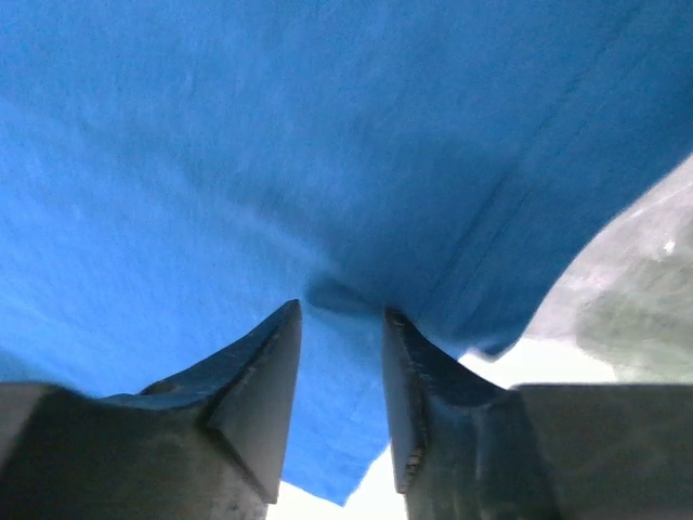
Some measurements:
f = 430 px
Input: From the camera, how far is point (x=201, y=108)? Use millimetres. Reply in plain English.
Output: Roughly 117 mm.
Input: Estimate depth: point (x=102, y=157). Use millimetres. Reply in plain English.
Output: Around 137 mm.
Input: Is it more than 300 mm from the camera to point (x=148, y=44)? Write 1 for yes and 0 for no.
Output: 0
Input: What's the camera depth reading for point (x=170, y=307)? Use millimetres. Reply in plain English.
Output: Estimated at 179 mm.
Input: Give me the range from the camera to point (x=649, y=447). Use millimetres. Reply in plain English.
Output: The depth is 30 mm.
